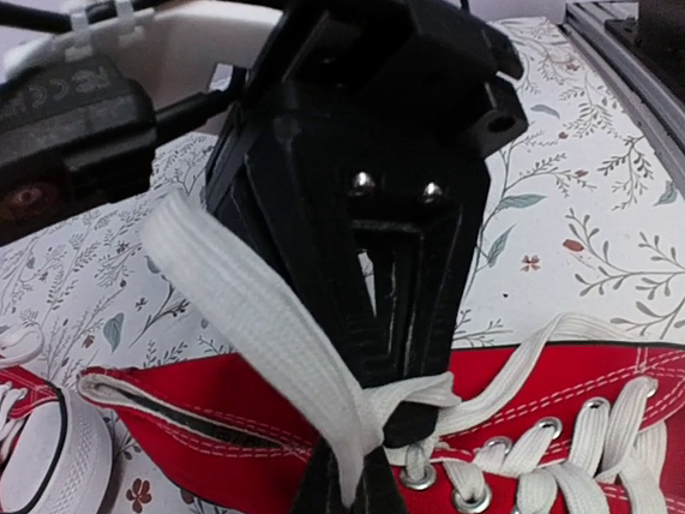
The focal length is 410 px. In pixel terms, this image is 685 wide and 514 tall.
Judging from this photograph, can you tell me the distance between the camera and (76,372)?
0.226m

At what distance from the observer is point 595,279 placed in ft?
0.542

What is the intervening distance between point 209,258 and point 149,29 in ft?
0.185

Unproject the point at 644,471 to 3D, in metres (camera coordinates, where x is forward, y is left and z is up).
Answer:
(0.074, -0.076, -0.055)

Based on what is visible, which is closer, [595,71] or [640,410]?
[640,410]

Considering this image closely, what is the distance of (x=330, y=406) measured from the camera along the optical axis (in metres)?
0.070

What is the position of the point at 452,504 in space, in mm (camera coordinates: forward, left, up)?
(82, -26, -58)

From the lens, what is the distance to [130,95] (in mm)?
69

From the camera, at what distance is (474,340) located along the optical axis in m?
0.167

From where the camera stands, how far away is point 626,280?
0.519ft

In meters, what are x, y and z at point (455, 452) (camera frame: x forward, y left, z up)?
(0.096, -0.029, -0.051)

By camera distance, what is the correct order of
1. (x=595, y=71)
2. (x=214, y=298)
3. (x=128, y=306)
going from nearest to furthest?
(x=214, y=298) < (x=128, y=306) < (x=595, y=71)

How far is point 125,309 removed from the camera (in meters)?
0.255

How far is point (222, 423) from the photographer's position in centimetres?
12.3

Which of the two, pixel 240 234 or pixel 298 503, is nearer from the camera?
pixel 298 503

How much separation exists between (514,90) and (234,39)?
0.073m

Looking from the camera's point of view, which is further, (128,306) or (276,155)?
(128,306)

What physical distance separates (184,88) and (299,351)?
0.241 ft

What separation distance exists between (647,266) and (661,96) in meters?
0.199

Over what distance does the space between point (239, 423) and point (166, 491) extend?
7.6cm

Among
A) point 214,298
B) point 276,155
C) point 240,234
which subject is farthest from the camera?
point 240,234

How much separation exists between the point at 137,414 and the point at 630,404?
14.6cm

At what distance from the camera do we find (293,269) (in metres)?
0.092
